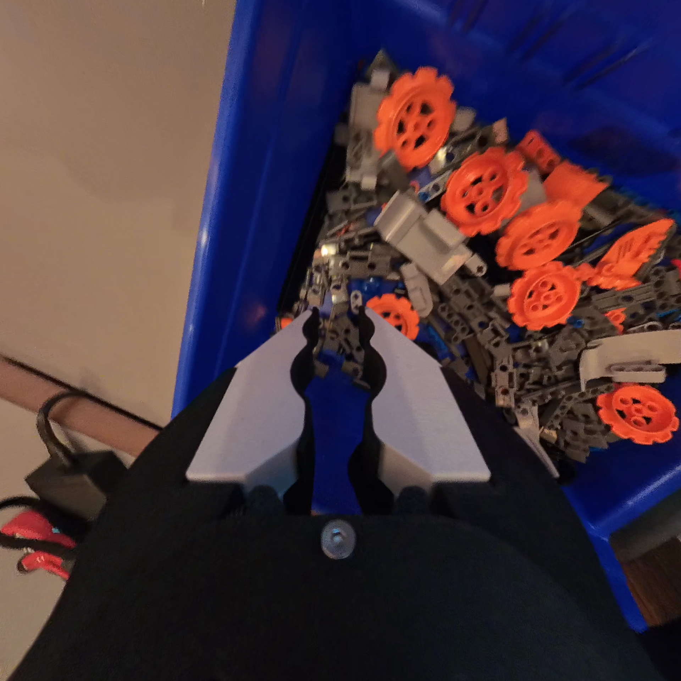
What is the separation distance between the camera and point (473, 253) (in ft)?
0.549

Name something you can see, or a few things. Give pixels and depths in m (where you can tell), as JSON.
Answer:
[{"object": "cable", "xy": [46, 424]}, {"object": "blue bin", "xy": [258, 184], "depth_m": 0.106}]

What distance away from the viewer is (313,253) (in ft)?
0.602

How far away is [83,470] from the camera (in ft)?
0.763

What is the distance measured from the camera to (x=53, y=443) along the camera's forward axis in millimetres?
234

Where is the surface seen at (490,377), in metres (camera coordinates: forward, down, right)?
(0.206, 0.027, 0.108)

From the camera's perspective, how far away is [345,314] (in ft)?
0.643

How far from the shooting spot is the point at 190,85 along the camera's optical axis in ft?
0.524

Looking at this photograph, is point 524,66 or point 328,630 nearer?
point 328,630

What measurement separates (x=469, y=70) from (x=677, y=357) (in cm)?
19.8

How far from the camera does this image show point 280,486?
0.233 feet

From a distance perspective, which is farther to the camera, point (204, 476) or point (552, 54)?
point (552, 54)

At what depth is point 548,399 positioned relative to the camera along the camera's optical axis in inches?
7.34

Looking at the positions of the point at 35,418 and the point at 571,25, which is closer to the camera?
the point at 571,25

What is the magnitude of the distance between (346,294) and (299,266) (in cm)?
3.5

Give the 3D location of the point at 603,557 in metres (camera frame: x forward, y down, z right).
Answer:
(0.186, 0.141, 0.171)

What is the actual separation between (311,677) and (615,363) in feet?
0.774

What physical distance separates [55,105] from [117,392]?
21.6 centimetres
